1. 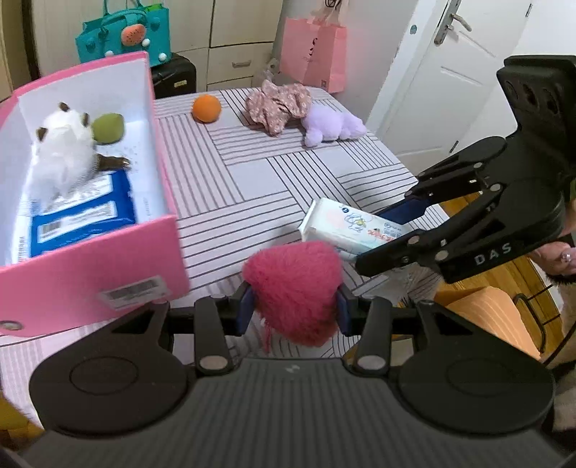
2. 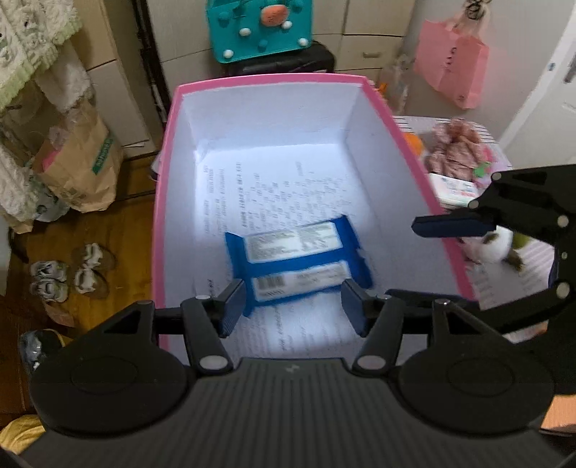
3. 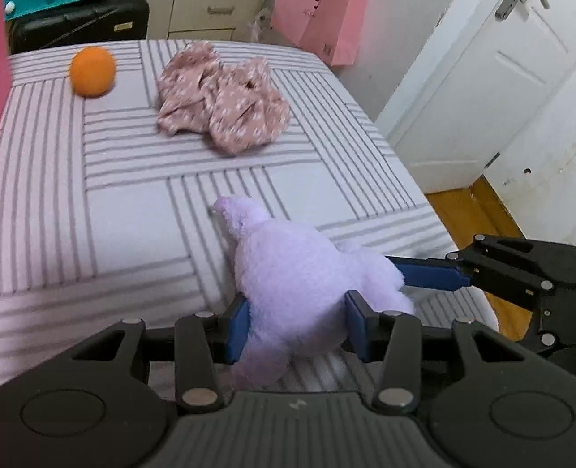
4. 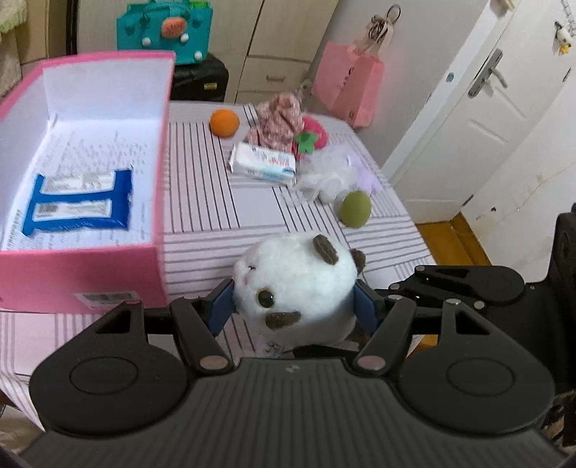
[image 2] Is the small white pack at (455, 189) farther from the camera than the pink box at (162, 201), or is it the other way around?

small white pack

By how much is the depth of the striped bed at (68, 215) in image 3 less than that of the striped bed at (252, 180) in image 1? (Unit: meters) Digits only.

0.141

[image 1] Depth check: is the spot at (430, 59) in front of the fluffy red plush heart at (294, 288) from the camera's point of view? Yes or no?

no

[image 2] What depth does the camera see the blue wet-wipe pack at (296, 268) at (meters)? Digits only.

0.237

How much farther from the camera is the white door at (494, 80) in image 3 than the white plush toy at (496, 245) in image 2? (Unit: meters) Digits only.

0.569

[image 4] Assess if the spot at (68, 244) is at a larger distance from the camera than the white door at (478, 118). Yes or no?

no

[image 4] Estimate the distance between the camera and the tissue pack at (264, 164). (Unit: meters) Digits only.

0.326

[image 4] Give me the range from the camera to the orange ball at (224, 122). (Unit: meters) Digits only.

0.347

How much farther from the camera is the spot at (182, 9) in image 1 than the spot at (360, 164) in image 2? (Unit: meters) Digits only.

0.397

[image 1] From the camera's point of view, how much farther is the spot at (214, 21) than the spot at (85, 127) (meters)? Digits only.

0.597

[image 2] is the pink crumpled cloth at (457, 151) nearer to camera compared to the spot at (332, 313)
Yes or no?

no

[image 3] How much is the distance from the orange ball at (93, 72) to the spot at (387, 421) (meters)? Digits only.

0.275

